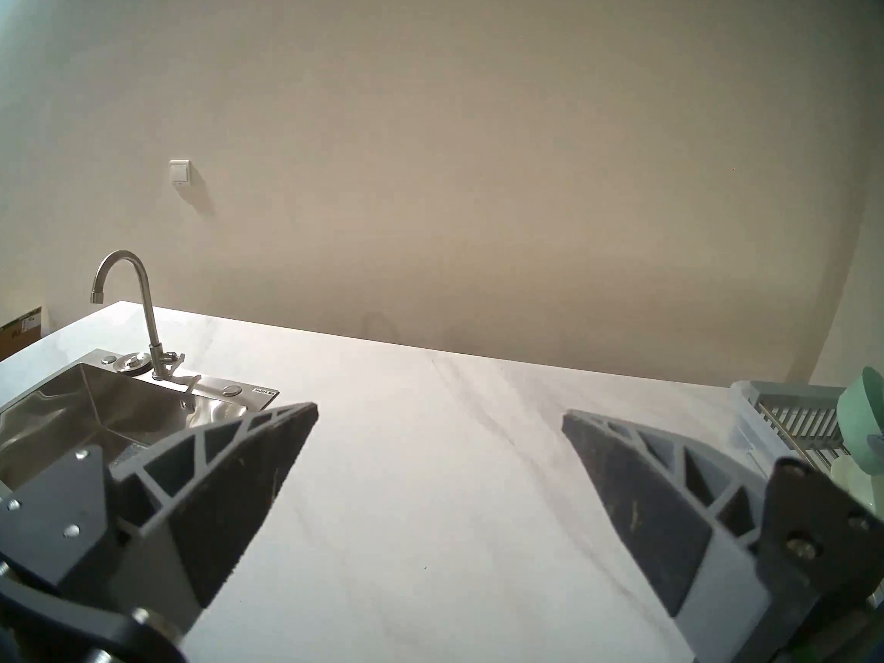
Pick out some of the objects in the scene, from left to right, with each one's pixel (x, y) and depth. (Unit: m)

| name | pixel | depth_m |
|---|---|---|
| metal faucet | [163, 362] | 0.712 |
| white wall switch | [179, 170] | 1.111 |

